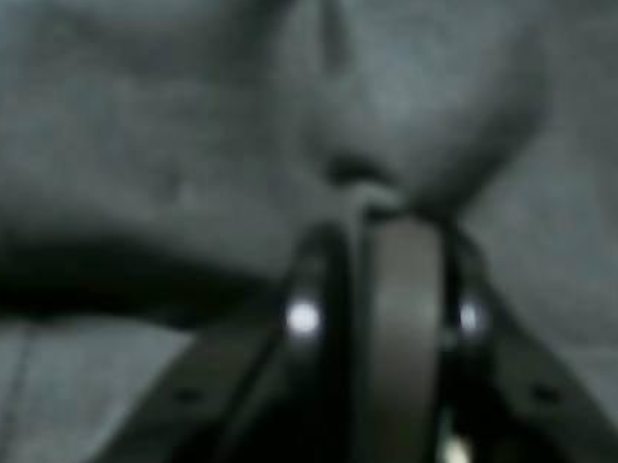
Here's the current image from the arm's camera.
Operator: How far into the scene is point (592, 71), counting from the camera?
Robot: 125 millimetres
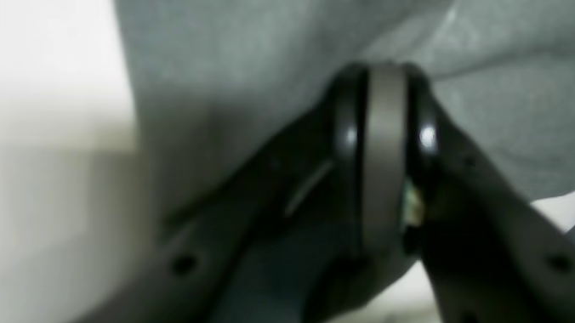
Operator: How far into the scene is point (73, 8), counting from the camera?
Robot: 89 millimetres
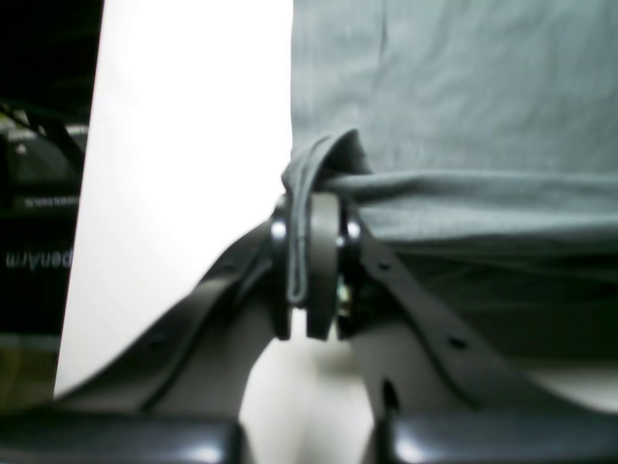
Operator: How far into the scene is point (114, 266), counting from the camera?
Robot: 265 millimetres
